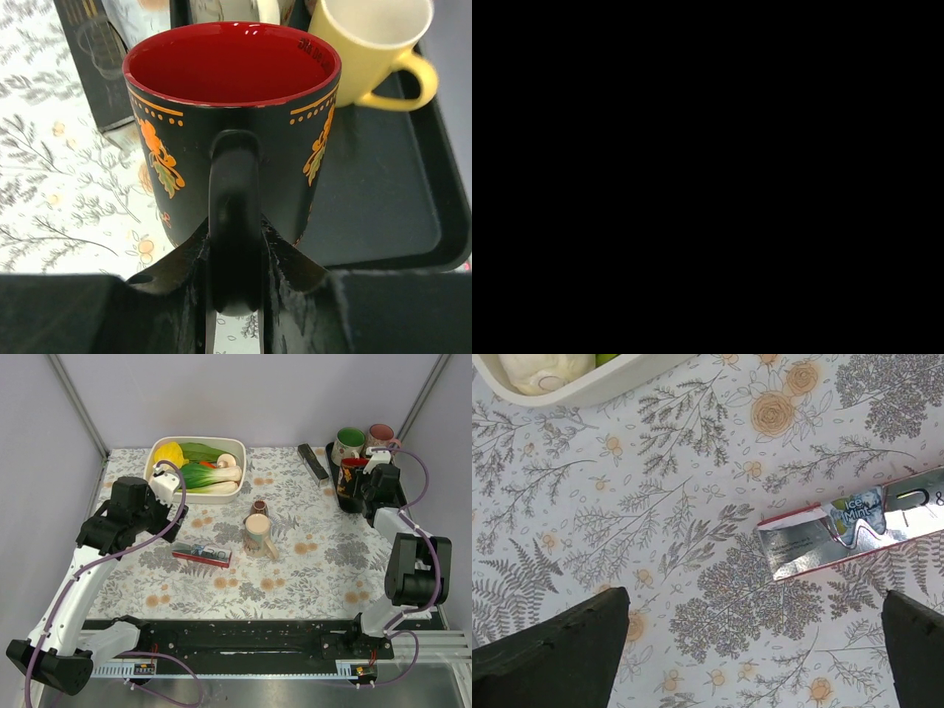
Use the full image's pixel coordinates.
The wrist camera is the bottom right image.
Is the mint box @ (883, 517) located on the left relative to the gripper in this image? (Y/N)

N

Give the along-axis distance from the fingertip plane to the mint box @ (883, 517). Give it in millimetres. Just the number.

147

